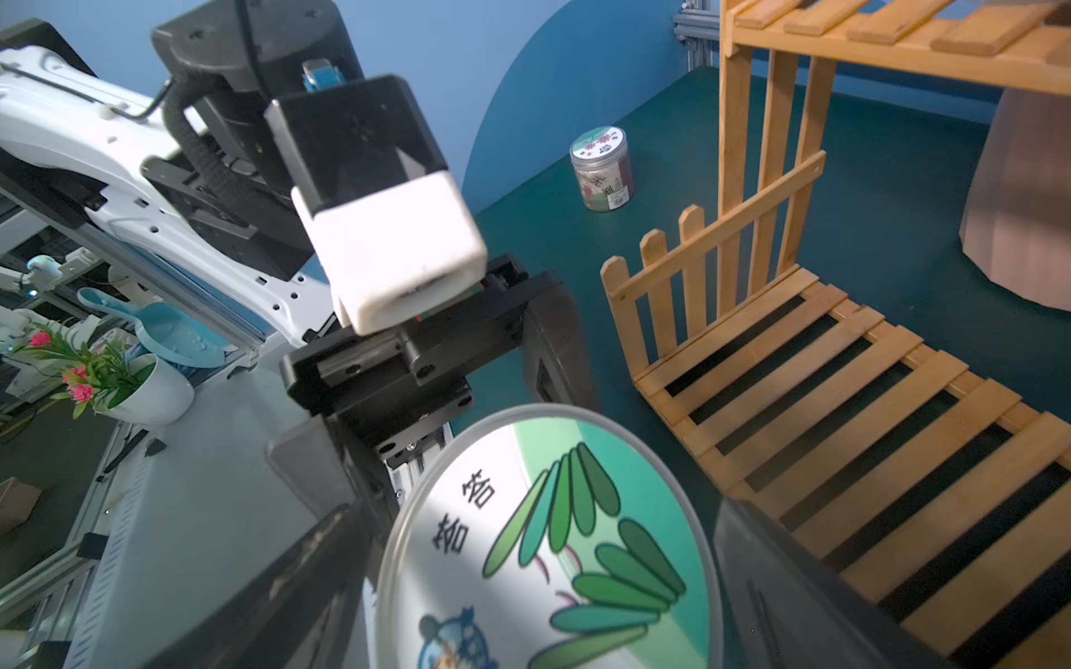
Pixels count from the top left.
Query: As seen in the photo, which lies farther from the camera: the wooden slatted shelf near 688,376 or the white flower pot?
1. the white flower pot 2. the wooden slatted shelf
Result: 1. the white flower pot
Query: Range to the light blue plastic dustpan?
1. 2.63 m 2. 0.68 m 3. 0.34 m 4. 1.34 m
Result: 2. 0.68 m
